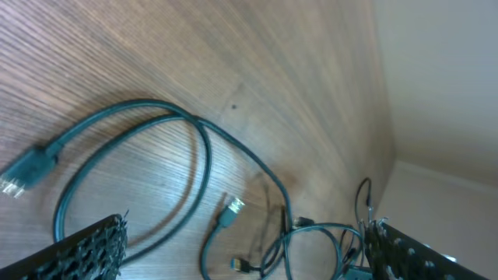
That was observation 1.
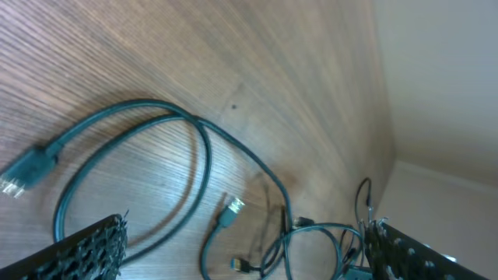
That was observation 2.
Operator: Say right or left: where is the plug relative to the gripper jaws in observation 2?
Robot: left
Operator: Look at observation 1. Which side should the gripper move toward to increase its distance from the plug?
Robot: right
